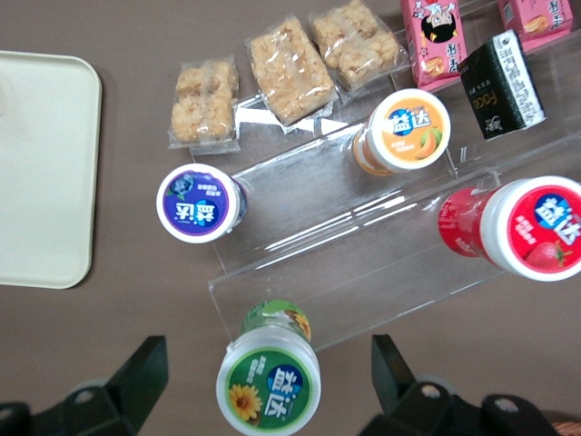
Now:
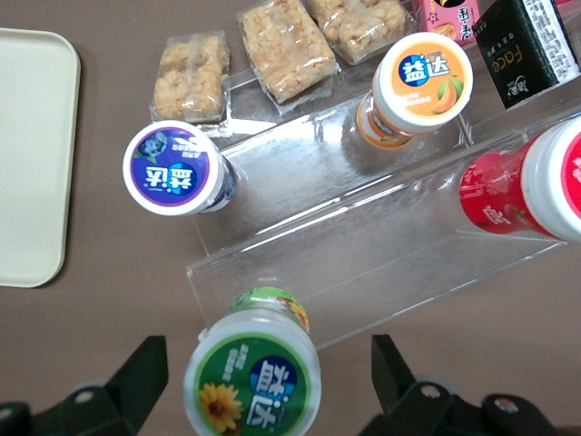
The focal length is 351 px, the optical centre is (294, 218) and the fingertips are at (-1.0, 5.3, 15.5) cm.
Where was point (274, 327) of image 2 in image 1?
[284, 342]
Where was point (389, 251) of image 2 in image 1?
[379, 269]
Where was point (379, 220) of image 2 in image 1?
[370, 244]
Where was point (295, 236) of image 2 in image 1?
[299, 257]
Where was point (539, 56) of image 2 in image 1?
[510, 103]
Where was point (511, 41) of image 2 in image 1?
[488, 86]
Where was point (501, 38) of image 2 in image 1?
[480, 82]
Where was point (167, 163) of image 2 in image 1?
[193, 200]
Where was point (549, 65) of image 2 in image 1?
[518, 111]
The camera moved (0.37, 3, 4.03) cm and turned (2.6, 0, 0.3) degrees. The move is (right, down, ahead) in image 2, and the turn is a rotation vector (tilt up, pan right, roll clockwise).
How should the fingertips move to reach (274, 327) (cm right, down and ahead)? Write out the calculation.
In image 1: (284, 342)
Lens distortion: small
Without the rotation = (284, 342) rotated by (-2.6, 0, -0.3) degrees = (285, 360)
Shift in y = 360 - 327 = 33 px
Pixels from centre = 360 - 218 = 142 px
Depth = (focal length * move down - pixels from centre * move ahead) / shift = (351 * 3 - 142 * 4.03) / 33 = (1053 - 572.26) / 33 = 480.74 / 33 = 14.6 cm
Right of the camera = (x - centre x) * depth / focal length = (274 - 294) * 14.6 / 351 = -0.8 cm
Down from the camera = (y - centre y) * depth / focal length = (327 - 218) * 14.6 / 351 = 4.5 cm
Offset = (right, down, depth) - fingertips = (-0.8, 4.5, 14.6) - (-1.0, 5.3, 15.5) = (0.2, -0.8, -0.9) cm
Would closing now pinch that exact spot? yes
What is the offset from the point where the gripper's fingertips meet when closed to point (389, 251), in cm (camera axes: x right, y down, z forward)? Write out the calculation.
In image 1: (379, 269)
Lens distortion: small
Without the rotation = (379, 269) rotated by (-2.6, 0, -0.3) degrees = (380, 285)
Shift in y = 285 - 251 = 34 px
Pixels from centre = 285 - 218 = 67 px
Depth = (focal length * move down - pixels from centre * move ahead) / shift = (351 * 3 - 67 * 4.03) / 34 = (1053 - 270.01) / 34 = 782.99 / 34 = 23.0 cm
Right of the camera = (x - centre x) * depth / focal length = (389 - 294) * 23.0 / 351 = 6.2 cm
Down from the camera = (y - centre y) * depth / focal length = (251 - 218) * 23.0 / 351 = 2.2 cm
Offset = (right, down, depth) - fingertips = (6.2, 2.2, 23.0) - (-1.0, 5.3, 15.5) = (7.2, -3.1, 7.5) cm
Would closing now pinch that exact spot? no
